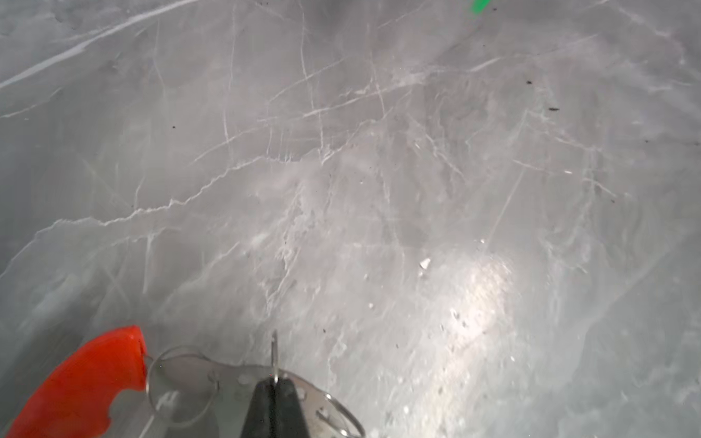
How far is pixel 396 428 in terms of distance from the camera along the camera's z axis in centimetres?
18.6

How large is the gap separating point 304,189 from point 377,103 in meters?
0.07

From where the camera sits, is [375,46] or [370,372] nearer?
[370,372]

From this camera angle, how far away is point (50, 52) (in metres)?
0.17

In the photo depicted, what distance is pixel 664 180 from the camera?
24.4 centimetres

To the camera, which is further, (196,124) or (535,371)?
(535,371)

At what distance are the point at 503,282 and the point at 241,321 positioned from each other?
5.57 inches

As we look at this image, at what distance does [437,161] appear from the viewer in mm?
215

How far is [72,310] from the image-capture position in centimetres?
15.7

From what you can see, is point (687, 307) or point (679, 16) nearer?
point (687, 307)

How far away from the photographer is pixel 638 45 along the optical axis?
10.19 inches

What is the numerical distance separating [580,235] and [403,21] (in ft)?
0.51

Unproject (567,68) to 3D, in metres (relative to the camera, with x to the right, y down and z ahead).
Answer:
(0.129, -0.088, 0.245)

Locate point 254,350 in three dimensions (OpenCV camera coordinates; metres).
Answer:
(-0.050, 0.063, 0.175)

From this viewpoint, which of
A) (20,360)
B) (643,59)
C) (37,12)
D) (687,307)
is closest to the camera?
(20,360)

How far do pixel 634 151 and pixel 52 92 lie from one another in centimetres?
34.4

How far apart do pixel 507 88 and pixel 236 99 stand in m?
0.16

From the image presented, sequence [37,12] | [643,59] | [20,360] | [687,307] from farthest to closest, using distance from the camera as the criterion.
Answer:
[643,59]
[687,307]
[37,12]
[20,360]

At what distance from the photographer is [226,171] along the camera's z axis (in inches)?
7.34

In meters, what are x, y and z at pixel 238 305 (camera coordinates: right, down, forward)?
(-0.060, 0.042, 0.177)

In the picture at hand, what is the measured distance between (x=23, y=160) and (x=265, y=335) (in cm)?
16.3

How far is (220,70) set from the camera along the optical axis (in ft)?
0.64

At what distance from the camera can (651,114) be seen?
9.87 inches
